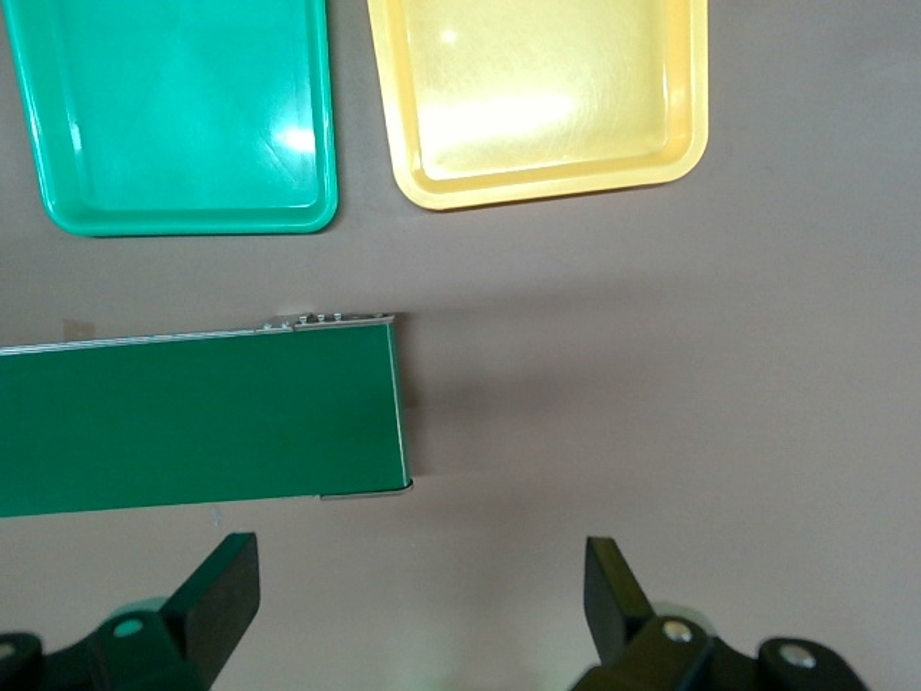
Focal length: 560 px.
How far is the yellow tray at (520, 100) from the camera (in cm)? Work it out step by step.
True size ≈ 26.6 cm
Edge pixels: (384, 104), (707, 104)
Apparent size = 707 − 384 = 323 px
Distance = focal length × true size ÷ apparent size = 560 × 26.6 ÷ 323 = 46.1 cm
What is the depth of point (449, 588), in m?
0.601
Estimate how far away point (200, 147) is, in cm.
48.5
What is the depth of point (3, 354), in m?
0.458
